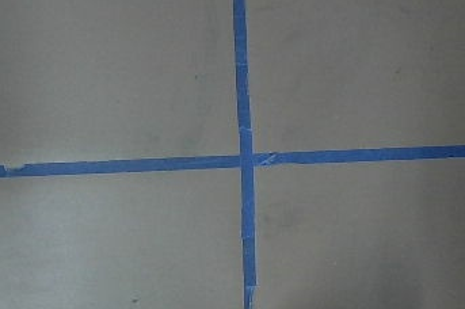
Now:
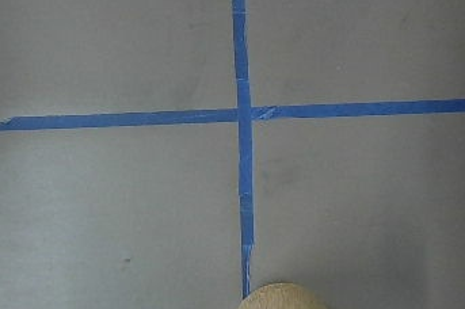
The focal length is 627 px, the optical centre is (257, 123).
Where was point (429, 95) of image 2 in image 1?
[423, 142]
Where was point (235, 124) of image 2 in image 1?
[238, 169]
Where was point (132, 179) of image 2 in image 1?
[139, 223]
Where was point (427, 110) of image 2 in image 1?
[422, 156]
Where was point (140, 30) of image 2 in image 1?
[147, 81]
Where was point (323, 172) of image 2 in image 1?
[322, 216]
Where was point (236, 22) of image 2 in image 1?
[239, 73]
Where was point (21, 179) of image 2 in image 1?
[32, 223]
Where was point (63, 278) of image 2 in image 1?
out of view
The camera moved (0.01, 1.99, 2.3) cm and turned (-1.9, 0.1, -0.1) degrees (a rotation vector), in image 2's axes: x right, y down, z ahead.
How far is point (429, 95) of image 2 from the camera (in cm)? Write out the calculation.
In image 1: (423, 142)
Lens distortion: small
Corrected for the turn = (423, 142) rotated by (1.9, -0.1, 0.1) degrees = (422, 121)
Disparity in y = 121 - 95 = 26 px
Pixels from centre = 121 - 123 = -2 px
Depth = (focal length * move down - pixels from centre * move ahead) / disparity = (627 * 1.99 - (-2) * 2.3) / 26 = (1247.73 - (-4.6)) / 26 = 1252.33 / 26 = 48.2 cm
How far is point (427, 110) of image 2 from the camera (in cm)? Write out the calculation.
In image 1: (422, 156)
Lens distortion: small
Corrected for the turn = (422, 156) rotated by (1.9, -0.1, 0.1) degrees = (421, 135)
Disparity in y = 135 - 110 = 25 px
Pixels from centre = 135 - 123 = 12 px
Depth = (focal length * move down - pixels from centre * move ahead) / disparity = (627 * 1.99 - 12 * 2.3) / 25 = (1247.73 - 27.6) / 25 = 1220.13 / 25 = 48.8 cm
